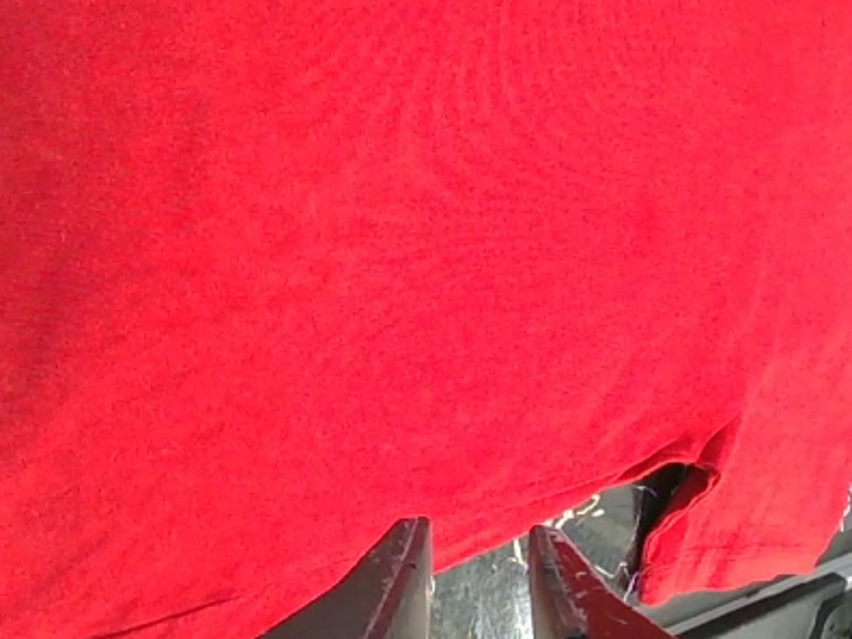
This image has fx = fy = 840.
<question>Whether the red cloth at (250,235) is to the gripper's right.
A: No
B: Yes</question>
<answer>A</answer>
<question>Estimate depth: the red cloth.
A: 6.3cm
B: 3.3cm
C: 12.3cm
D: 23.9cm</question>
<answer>D</answer>
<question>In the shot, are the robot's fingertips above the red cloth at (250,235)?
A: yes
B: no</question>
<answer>B</answer>
